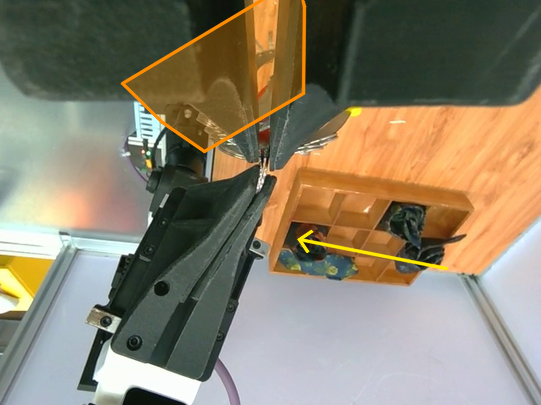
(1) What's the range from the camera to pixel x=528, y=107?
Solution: 54.4 centimetres.
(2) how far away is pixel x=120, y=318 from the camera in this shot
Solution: 18.6 centimetres.
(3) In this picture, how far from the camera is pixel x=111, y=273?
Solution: 73.6 centimetres.
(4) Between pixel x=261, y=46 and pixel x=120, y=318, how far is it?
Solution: 40.6 centimetres.
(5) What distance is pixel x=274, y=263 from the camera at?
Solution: 73.6 centimetres.
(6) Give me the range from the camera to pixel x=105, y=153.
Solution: 57.8 centimetres.
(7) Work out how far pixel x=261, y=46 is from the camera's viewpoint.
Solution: 46.5 centimetres.
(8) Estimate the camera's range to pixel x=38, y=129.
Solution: 54.0 centimetres.
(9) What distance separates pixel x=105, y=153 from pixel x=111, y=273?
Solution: 30.1 centimetres.
